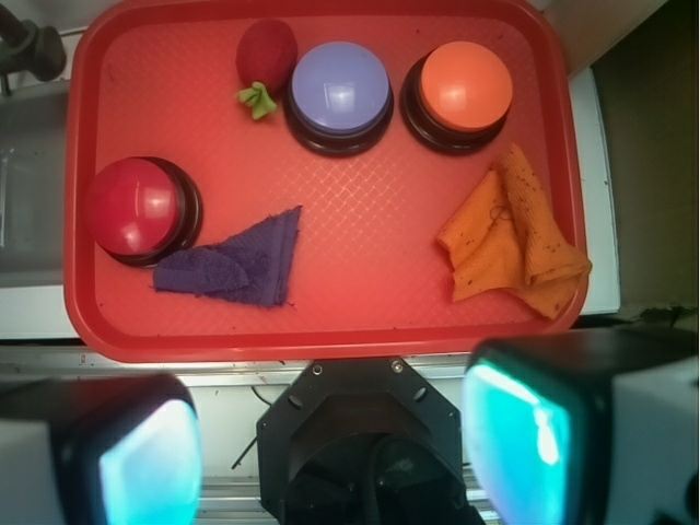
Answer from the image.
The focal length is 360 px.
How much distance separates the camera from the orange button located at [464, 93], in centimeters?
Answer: 25.9 centimeters or so.
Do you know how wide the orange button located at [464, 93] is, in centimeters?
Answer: The orange button located at [464, 93]: about 7.0 centimeters.
